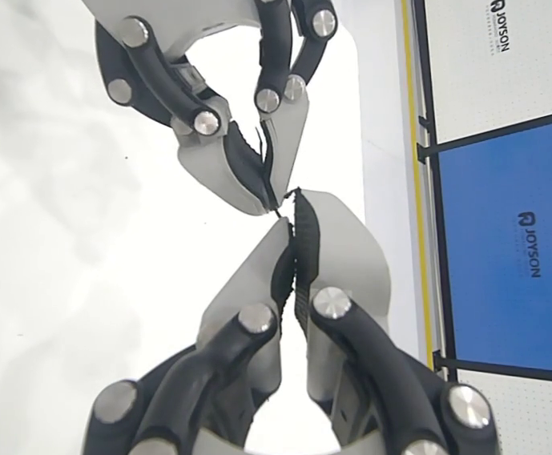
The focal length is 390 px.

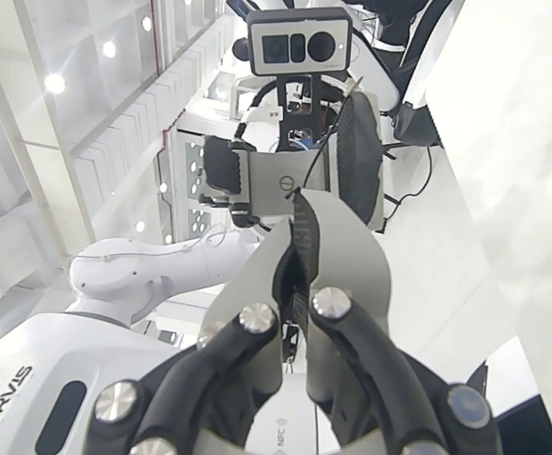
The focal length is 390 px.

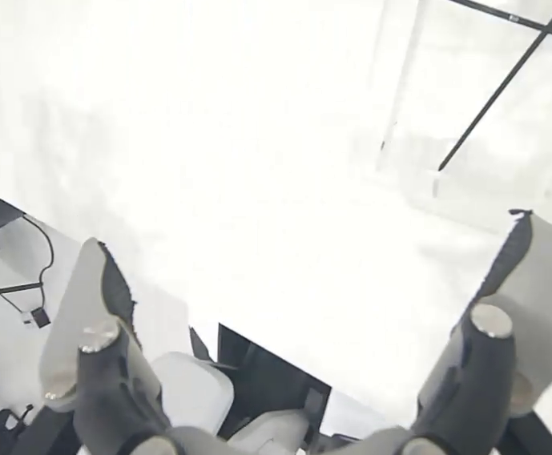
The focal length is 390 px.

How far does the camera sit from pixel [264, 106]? Approx. 9 in
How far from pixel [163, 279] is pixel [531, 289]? Approx. 13 in
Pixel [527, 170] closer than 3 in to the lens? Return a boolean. False
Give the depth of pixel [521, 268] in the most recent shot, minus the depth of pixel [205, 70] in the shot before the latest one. -226 in
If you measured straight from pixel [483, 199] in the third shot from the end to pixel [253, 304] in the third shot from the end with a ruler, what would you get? Approx. 97 in
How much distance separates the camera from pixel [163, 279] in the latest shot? Approx. 14 in
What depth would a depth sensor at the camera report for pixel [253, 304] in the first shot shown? Approx. 3 in
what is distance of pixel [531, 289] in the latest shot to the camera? Approx. 3 in
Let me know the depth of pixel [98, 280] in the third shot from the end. Approx. 11 in
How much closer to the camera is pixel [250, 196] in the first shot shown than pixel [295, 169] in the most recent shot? 4 in
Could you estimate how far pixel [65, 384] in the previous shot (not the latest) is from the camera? Approx. 15 in
